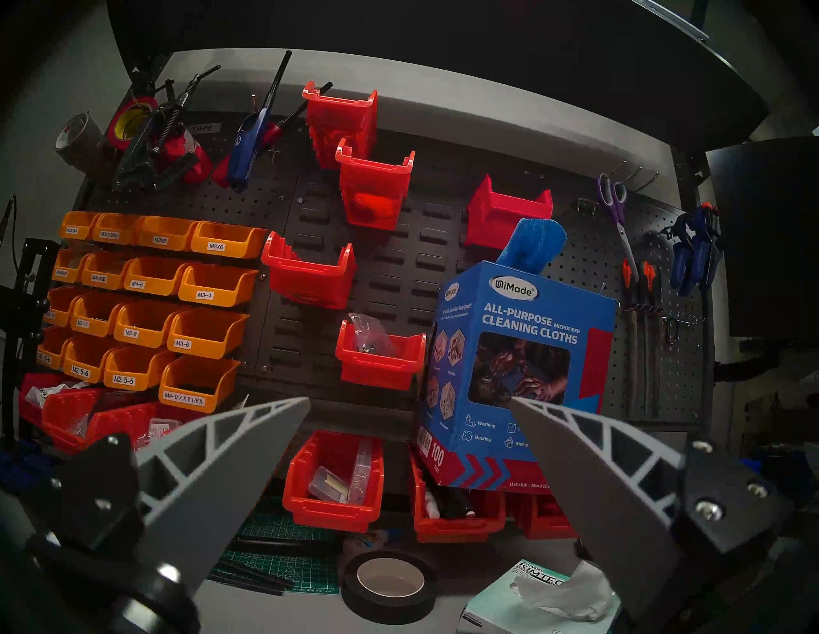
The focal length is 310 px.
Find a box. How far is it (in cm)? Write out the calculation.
Pixel: (513, 331)
Edge pixels: (495, 489), (532, 274)
Apparent size = √((532 − 495)² + (489 − 274)²) = 218 px
True size ≈ 23.2 cm
Depth = focal length × true size / apparent size = 310 × 23.2 / 218 = 33.0 cm
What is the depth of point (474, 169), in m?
0.596
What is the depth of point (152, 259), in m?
0.441
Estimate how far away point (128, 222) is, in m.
0.443
